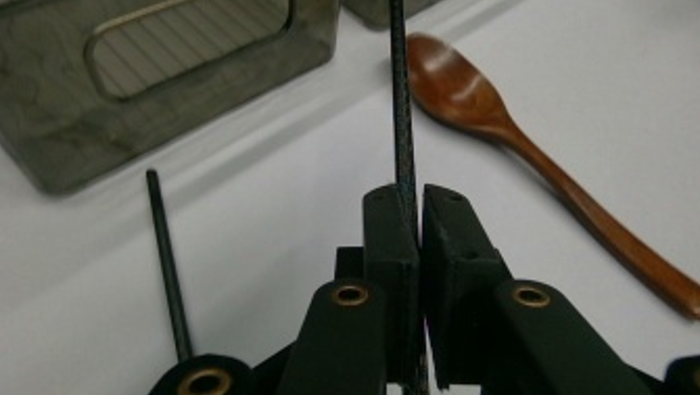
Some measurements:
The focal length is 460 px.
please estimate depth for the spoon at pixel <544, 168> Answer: 21 centimeters
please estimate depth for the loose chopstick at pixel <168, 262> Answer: 18 centimeters
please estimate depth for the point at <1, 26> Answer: 13 centimeters
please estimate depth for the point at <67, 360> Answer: 15 centimeters
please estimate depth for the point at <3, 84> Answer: 14 centimeters
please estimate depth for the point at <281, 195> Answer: 20 centimeters
